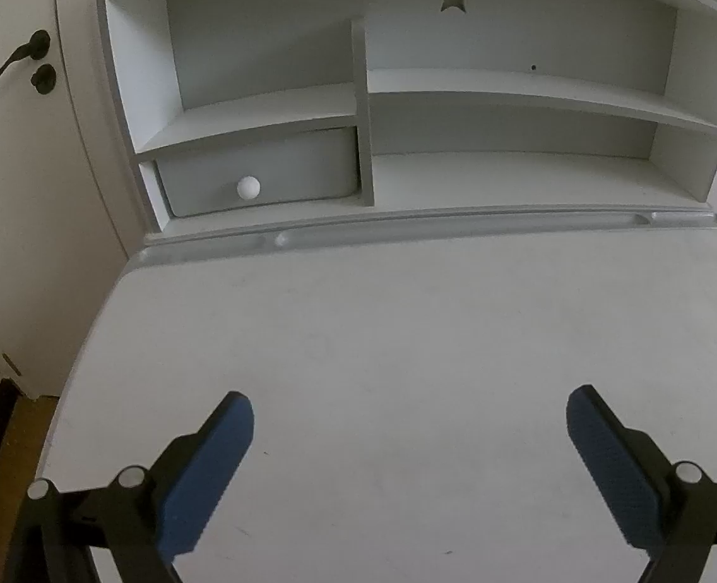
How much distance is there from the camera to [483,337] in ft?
0.864

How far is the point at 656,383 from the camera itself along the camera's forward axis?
0.688 feet

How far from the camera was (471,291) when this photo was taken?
0.979 ft

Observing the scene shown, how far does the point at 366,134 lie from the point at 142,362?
0.285m

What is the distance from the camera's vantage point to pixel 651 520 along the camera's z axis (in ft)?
0.169

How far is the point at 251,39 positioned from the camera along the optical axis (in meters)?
0.398

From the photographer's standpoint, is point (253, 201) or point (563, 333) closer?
point (563, 333)

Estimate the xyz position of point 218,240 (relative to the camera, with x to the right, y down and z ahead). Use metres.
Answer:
(-0.149, -0.053, 0.389)

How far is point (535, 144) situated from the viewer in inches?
19.39

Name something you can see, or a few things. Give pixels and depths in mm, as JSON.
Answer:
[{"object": "white desk", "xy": [409, 328], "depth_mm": 277}, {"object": "white hutch", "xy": [409, 113], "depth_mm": 471}, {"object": "small drawer", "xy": [259, 180], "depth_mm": 399}]

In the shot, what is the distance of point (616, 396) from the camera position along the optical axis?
0.210m

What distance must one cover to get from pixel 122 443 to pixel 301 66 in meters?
0.445

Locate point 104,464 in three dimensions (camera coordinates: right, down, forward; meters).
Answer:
(-0.182, 0.118, 0.208)

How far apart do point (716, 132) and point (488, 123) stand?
331 mm

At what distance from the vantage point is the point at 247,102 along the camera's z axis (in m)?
0.423

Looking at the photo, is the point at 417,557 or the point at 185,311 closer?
the point at 417,557

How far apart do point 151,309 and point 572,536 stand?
1.189 feet

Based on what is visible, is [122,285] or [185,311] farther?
[122,285]
